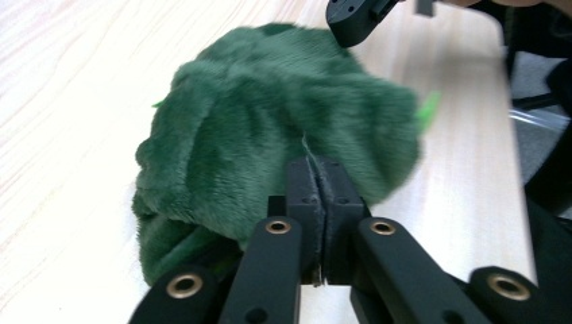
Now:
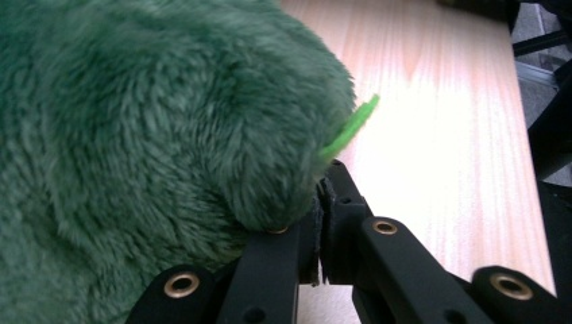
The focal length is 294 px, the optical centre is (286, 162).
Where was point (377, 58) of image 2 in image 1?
hidden
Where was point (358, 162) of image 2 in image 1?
hidden
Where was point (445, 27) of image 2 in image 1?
[459, 89]
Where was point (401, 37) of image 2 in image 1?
[425, 96]
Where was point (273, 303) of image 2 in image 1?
on the gripper
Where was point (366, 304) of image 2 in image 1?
on the gripper
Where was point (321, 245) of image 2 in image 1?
on the gripper
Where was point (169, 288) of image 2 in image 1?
on the gripper
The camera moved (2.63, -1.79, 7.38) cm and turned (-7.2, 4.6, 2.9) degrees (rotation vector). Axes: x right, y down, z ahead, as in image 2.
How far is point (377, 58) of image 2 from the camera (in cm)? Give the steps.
Same point in image 1: hidden, so can't triangulate
Estimated depth ≈ 16.6 cm
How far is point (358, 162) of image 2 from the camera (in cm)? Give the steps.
Same point in image 1: hidden, so can't triangulate
Estimated depth ≈ 13.4 cm
